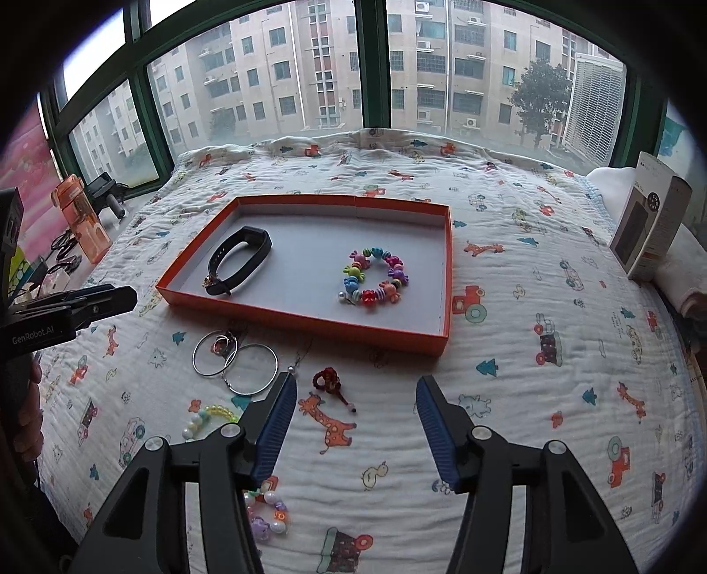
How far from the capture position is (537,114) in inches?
14.54

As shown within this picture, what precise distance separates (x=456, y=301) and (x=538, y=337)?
0.284 feet

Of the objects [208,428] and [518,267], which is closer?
[208,428]

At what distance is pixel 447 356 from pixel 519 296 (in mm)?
110

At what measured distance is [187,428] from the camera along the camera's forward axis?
16.6cm

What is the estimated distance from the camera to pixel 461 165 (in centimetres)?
43.4

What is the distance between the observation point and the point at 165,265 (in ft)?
1.042

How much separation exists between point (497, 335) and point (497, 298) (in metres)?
0.044

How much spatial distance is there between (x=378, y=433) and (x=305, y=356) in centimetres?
8.6

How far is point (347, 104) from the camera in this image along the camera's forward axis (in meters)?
0.454

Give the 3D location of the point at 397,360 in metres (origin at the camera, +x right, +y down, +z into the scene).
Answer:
(0.033, 0.043, 0.207)

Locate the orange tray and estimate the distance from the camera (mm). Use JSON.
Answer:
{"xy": [305, 325], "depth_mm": 212}

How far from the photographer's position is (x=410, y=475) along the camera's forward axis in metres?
0.149

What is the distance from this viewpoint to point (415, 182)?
0.396 meters

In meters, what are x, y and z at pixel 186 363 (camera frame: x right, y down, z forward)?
(-0.157, 0.054, 0.214)

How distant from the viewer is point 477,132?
1.462 ft

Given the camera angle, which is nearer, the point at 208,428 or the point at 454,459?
the point at 454,459

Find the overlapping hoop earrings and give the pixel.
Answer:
(234,360)

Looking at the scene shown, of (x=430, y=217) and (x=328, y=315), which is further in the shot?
(x=430, y=217)
